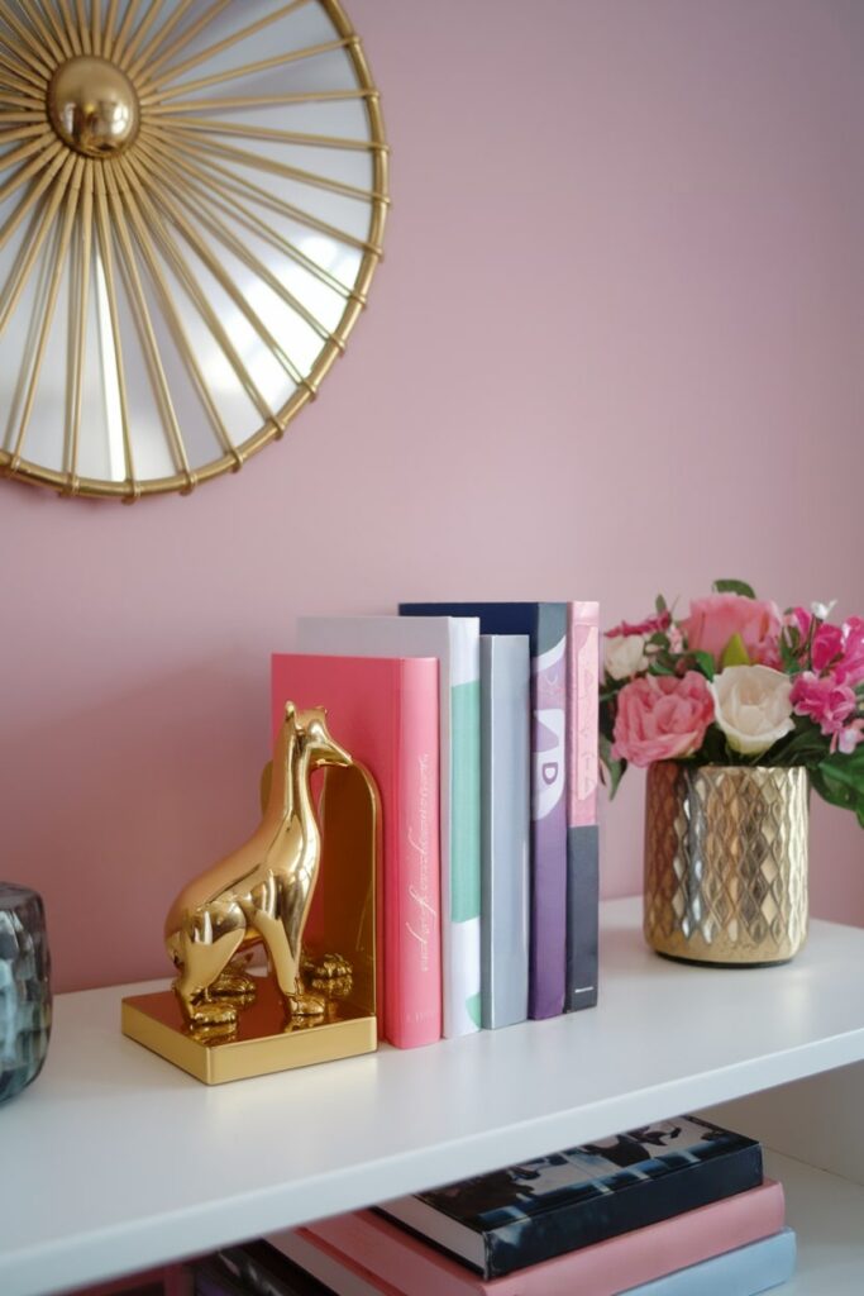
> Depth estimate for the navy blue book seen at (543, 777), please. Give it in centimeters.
115.6 centimeters
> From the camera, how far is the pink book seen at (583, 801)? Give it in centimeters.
117.6 centimeters
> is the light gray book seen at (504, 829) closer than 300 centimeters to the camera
yes
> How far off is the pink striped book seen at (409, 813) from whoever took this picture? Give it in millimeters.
1110 millimeters
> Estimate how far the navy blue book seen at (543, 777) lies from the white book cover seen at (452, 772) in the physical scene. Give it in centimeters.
6.2 centimeters
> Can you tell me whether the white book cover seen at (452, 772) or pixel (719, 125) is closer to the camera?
the white book cover seen at (452, 772)
